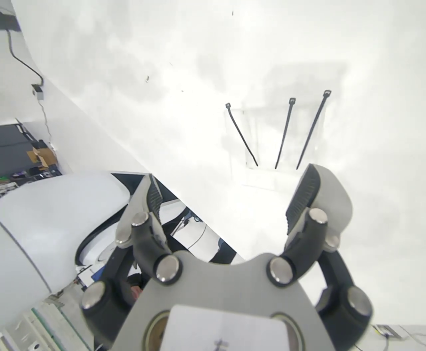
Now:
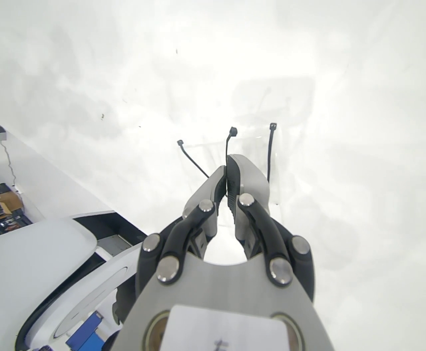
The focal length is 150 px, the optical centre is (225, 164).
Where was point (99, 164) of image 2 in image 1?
[138, 125]
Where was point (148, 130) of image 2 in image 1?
[190, 95]
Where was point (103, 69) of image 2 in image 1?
[155, 29]
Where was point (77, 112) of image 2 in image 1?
[124, 73]
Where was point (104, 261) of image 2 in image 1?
hidden
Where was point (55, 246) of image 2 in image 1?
[98, 192]
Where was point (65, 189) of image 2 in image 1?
[94, 151]
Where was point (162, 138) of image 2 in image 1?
[202, 104]
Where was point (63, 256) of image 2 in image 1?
[105, 201]
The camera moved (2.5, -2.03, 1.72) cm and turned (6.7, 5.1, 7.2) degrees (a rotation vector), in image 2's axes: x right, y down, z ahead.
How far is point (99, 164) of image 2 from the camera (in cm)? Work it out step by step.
Match in image 1: (138, 125)
Lens distortion: small
Without the rotation = (138, 125) rotated by (-6.7, -5.1, -7.2) degrees = (118, 154)
Shift in x = 118 - 99 = 19 px
Pixels from centre = 118 - 225 = -107 px
Depth = (focal length × move right - pixels from centre × move ahead) / shift = (150 × 2.5 - (-107) × 1.72) / 19 = (375 - (-184.04)) / 19 = 559.04 / 19 = 29.4 cm
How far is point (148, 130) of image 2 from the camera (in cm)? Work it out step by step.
Match in image 1: (190, 95)
Lens distortion: small
Without the rotation = (190, 95) rotated by (-6.7, -5.1, -7.2) degrees = (170, 119)
Shift in x = 170 - 148 = 22 px
Pixels from centre = 170 - 225 = -55 px
Depth = (focal length × move right - pixels from centre × move ahead) / shift = (150 × 2.5 - (-55) × 1.72) / 22 = (375 - (-94.6)) / 22 = 469.6 / 22 = 21.3 cm
